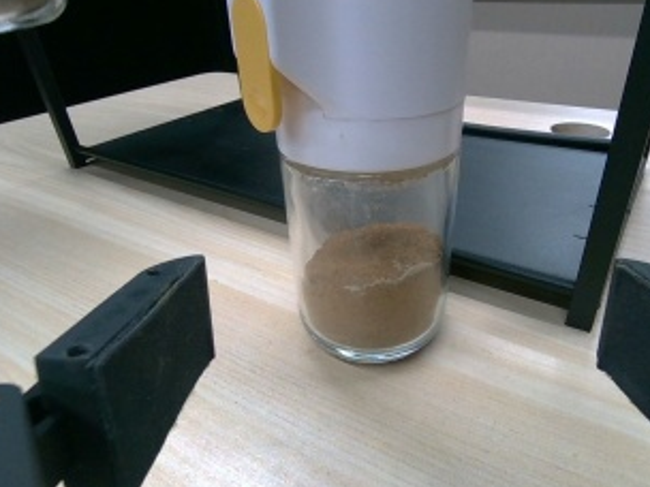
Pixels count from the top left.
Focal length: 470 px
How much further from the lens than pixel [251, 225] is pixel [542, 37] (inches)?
38.1 in
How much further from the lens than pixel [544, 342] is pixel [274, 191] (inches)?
4.4 in
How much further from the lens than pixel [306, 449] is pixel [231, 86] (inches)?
16.5 in
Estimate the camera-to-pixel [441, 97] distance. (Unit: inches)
5.2 in
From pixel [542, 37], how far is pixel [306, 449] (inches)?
55.5 in
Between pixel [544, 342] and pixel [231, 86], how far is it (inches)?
19.6 in
